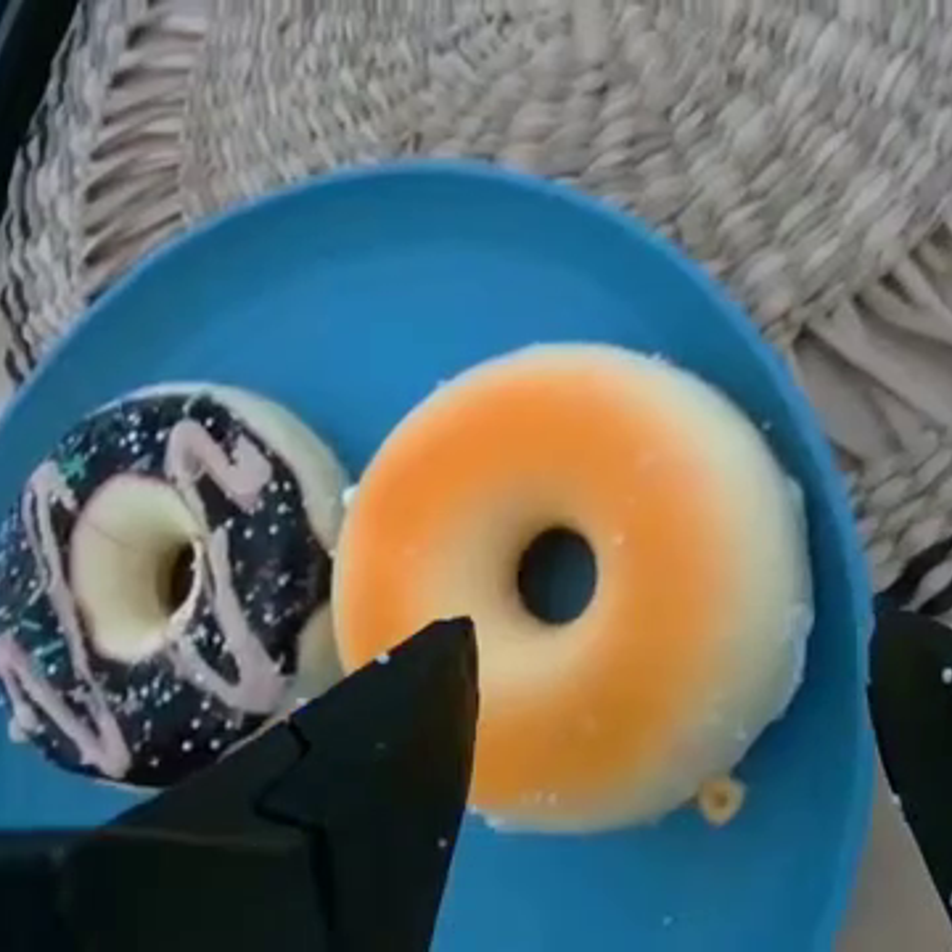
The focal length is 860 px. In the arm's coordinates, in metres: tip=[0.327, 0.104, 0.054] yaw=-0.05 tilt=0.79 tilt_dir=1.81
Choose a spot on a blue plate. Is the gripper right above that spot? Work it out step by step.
Blue plate: at (397, 265)
Where the gripper would land: (691, 659)
Offset right in the image ≈ -0.061 m
Offset up in the image ≈ 0.089 m
Image right, in the arm's axes = (cos(yaw), sin(yaw)) = (cos(-0.05), sin(-0.05)) = (0.999, -0.050)
Image up, in the arm's axes = (-sin(yaw), cos(yaw)) = (0.050, 0.999)
Move = offset right × image right + offset up × image up = -0.061 × (0.999, -0.050) + 0.089 × (0.050, 0.999) = (-0.056, 0.092) m
Goal = tip + move = (0.327, 0.104) + (-0.056, 0.092) = (0.271, 0.196) m
Length of the move = √((-0.056)² + 0.092²) = 0.108 m
Lined up (within 0.02 m)? 0.108 ≥ 0.02, so no
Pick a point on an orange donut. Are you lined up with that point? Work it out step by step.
Orange donut: at (569, 583)
Where the gripper would land: (691, 659)
Offset right in the image ≈ -0.022 m
Offset up in the image ≈ 0.016 m
Image right, in the arm's axes = (cos(yaw), sin(yaw)) = (cos(-0.05), sin(-0.05)) = (0.999, -0.050)
Image up, in the arm's axes = (-sin(yaw), cos(yaw)) = (0.050, 0.999)
Move = offset right × image right + offset up × image up = -0.022 × (0.999, -0.050) + 0.016 × (0.050, 0.999) = (-0.021, 0.017) m
Goal = tip + move = (0.327, 0.104) + (-0.021, 0.017) = (0.306, 0.121) m
Length of the move = √((-0.021)² + 0.017²) = 0.027 m
Lined up (within 0.02 m)? 0.027 ≥ 0.02, so no
